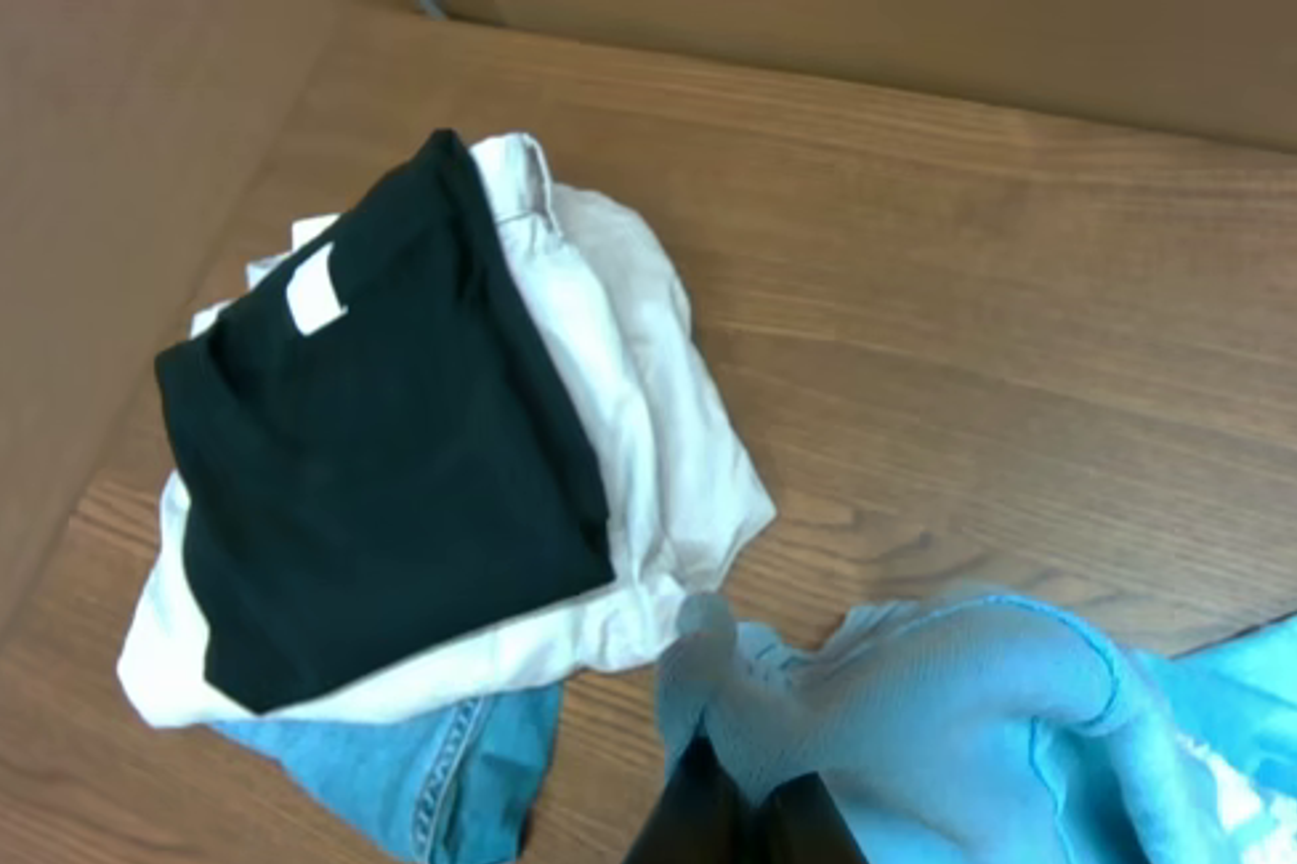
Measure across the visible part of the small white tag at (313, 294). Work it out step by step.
True size ≈ 3.1 cm
Opposite edges: (307, 261), (320, 329)
Size in pixels = √((320 - 307)² + (329 - 261)²) = 69 px
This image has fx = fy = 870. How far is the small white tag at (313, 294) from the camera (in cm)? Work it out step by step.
Depth = focal length · true size / size in pixels = 870 · 3.1 / 69 = 39.1 cm
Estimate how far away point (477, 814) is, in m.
0.41
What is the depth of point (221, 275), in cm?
57.5
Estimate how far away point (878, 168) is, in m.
0.50
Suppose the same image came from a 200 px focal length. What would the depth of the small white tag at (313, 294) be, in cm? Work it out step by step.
Depth = focal length · true size / size in pixels = 200 · 3.1 / 69 = 9.0 cm
